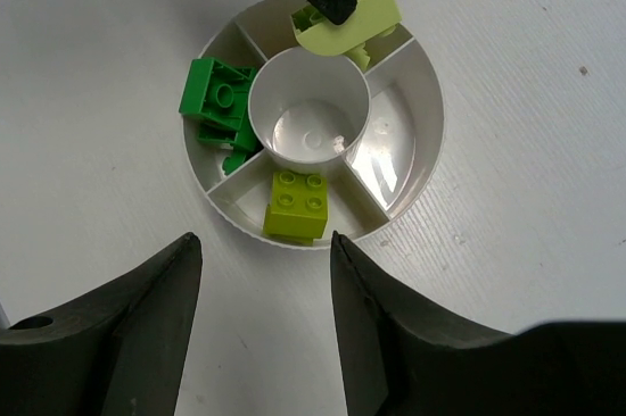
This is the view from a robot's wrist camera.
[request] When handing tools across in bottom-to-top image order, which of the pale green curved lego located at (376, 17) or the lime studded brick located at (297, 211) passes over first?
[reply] The lime studded brick.
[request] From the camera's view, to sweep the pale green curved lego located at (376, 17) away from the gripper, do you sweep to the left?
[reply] No.
